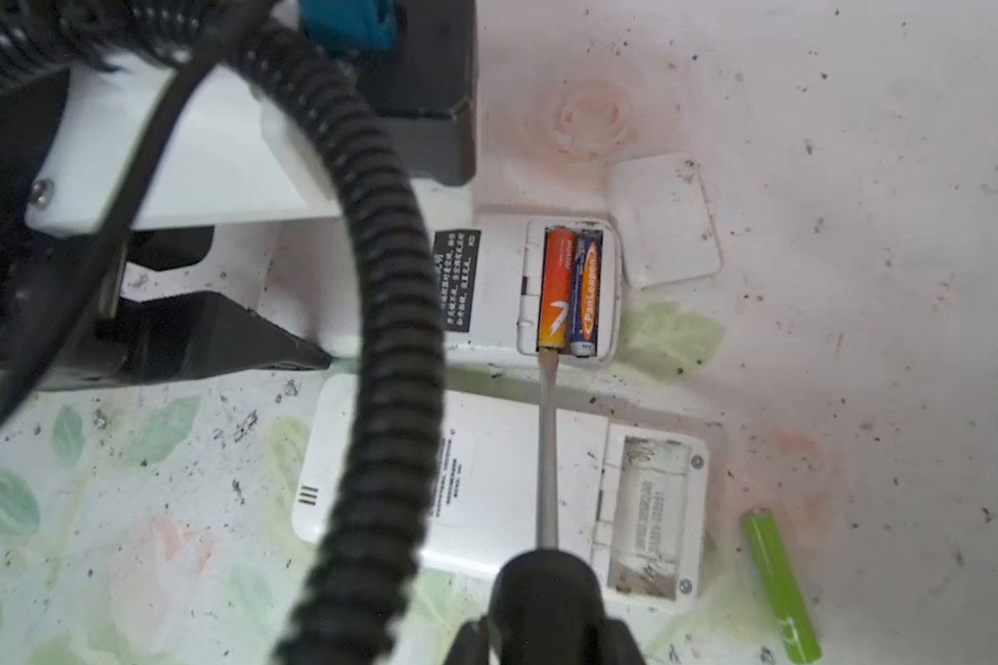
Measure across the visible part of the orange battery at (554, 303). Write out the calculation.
Real size ~ 4.3 cm
Endpoints: (550, 350), (562, 226)
Apparent size = sqrt((562 - 550)**2 + (350 - 226)**2) = 125 px
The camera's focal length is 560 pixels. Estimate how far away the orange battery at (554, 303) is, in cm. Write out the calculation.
Depth = focal length * real size / apparent size = 560 * 4.3 / 125 = 19.3 cm
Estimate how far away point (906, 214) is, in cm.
21.2
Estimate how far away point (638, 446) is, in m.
0.190
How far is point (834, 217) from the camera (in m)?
0.214
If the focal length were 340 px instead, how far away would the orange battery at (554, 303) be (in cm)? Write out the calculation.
Depth = focal length * real size / apparent size = 340 * 4.3 / 125 = 11.7 cm
